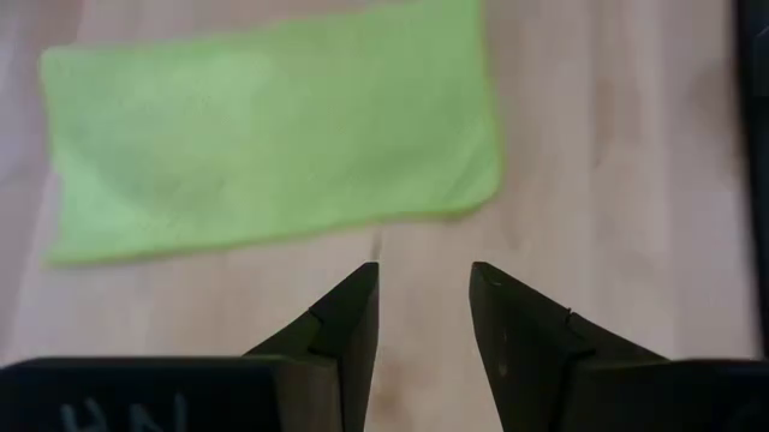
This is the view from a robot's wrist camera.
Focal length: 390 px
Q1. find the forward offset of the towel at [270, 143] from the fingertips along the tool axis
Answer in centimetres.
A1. 17.3cm more.

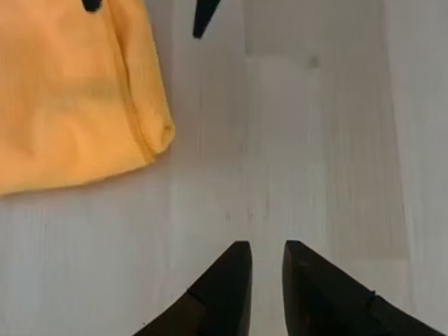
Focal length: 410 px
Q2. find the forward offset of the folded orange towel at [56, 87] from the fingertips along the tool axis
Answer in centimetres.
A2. 14.2cm more.

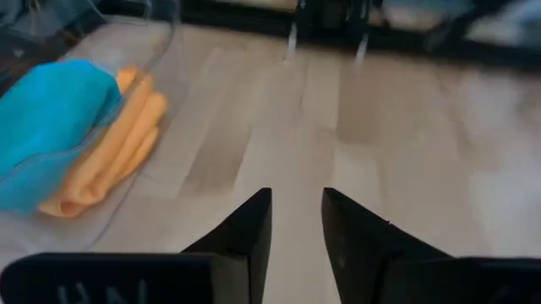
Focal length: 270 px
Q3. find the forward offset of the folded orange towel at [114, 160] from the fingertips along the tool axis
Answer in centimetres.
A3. 13.1cm more.

